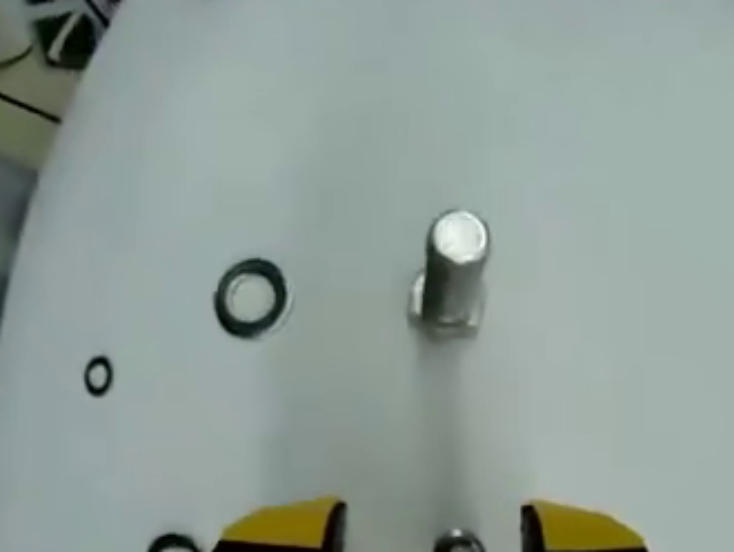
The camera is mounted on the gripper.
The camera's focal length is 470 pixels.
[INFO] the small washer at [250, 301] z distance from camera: 19 cm
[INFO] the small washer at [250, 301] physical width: 3 cm
